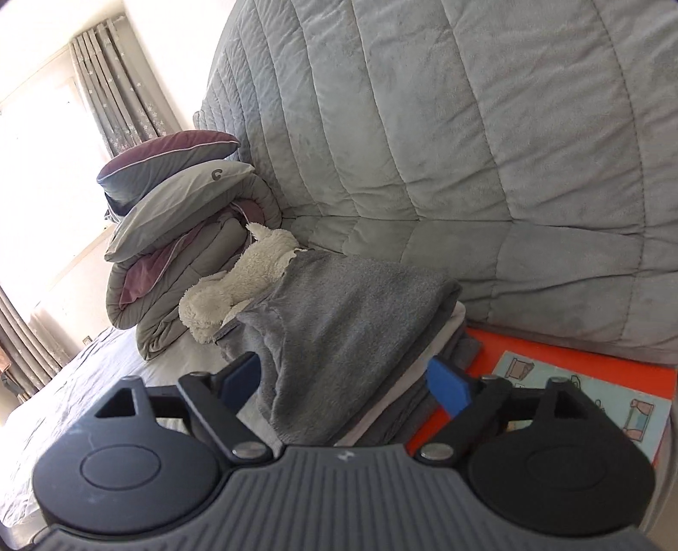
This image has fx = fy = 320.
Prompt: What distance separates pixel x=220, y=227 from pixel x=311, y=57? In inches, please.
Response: Close to 18.9 inches.

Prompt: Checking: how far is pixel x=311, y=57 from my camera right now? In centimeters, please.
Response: That's 45.5 centimeters.

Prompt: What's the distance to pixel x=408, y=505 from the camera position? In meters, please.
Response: About 0.041 meters from the camera.

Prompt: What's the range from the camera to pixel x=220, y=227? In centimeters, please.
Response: Roughly 77.7 centimeters.

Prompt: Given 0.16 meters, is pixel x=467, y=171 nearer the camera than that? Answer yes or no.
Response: No.

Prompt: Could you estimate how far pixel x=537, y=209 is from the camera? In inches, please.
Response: Looks like 9.4 inches.

